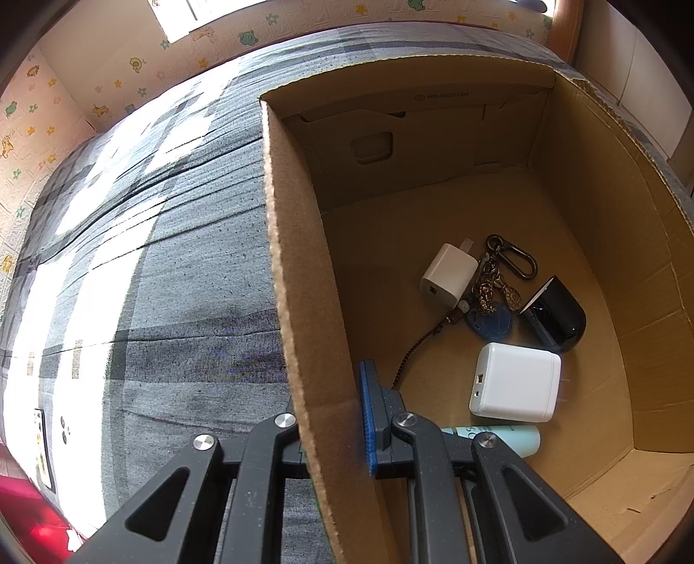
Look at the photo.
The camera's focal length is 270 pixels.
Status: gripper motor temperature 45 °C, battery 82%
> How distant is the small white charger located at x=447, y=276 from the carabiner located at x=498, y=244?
6.4 cm
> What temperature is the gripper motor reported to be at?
45 °C
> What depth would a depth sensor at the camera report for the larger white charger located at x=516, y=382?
11.8 cm
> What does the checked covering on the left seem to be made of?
Woven fabric
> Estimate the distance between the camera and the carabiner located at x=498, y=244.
16.9 cm
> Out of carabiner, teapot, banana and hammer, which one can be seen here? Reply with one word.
Carabiner
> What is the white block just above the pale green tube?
A white charger
